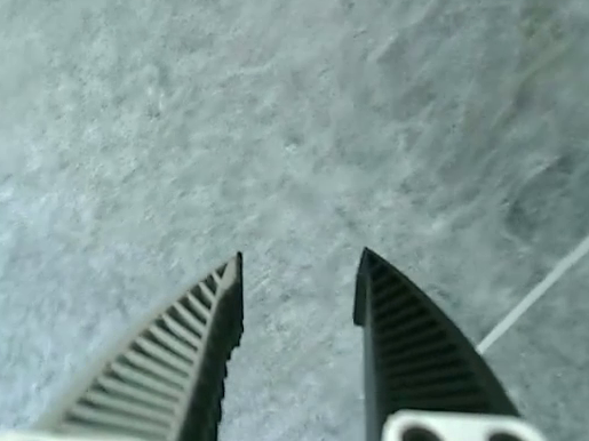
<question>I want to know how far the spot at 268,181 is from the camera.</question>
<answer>0.216 meters.</answer>
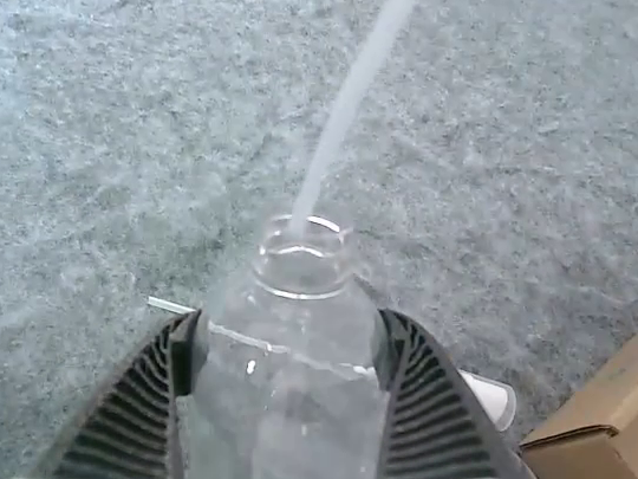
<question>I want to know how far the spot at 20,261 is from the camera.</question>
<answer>0.204 meters.</answer>
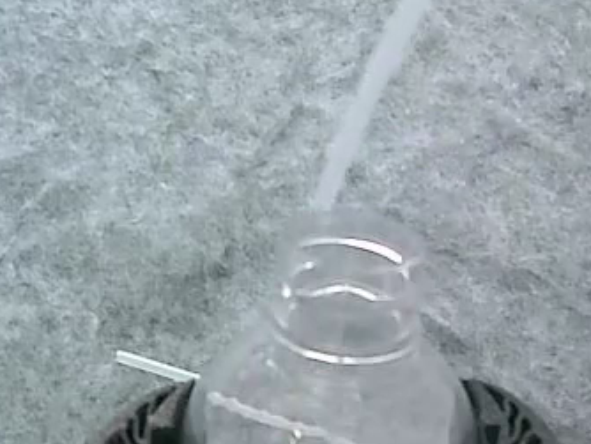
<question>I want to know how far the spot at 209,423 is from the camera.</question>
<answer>0.125 meters.</answer>
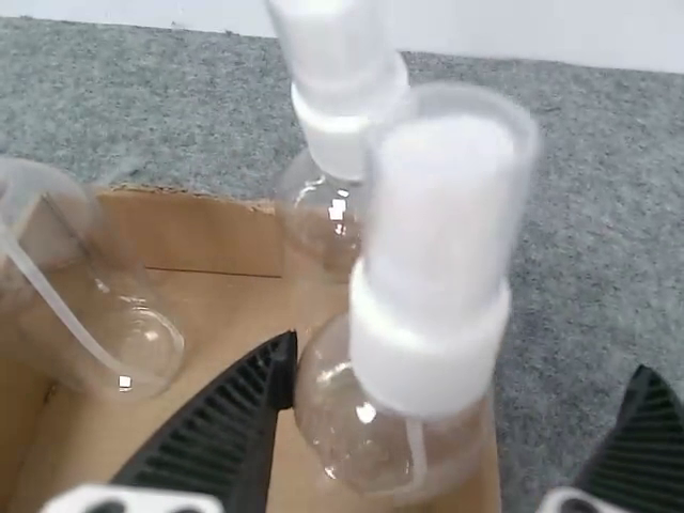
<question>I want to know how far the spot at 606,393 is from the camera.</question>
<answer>0.198 meters.</answer>
